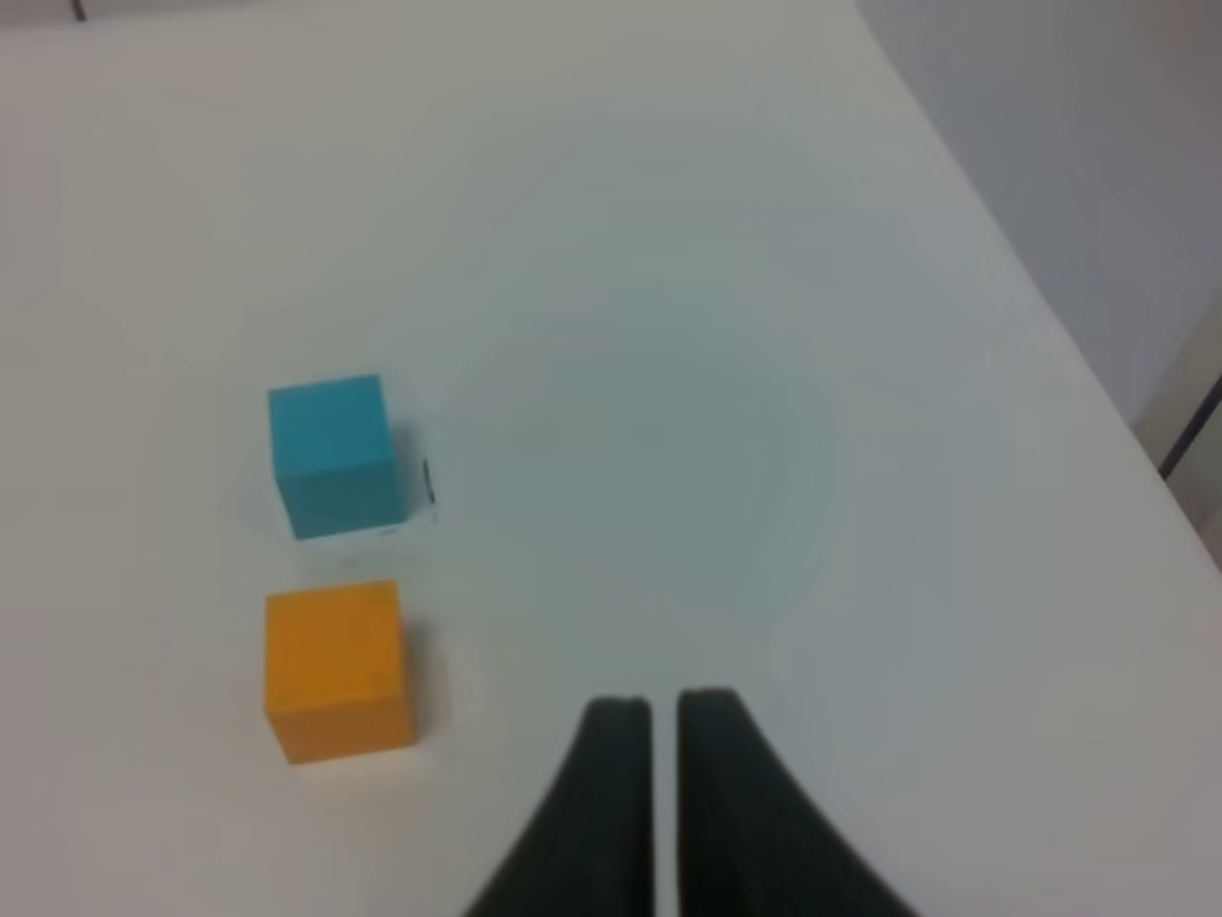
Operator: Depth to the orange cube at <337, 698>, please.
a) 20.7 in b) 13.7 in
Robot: b)
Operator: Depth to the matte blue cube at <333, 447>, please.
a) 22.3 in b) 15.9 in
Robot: b)
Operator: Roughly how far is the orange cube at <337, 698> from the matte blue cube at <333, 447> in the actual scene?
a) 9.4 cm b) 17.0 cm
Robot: a)
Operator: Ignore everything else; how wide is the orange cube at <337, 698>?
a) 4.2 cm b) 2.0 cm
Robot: a)
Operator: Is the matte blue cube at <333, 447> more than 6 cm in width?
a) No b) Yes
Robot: a)
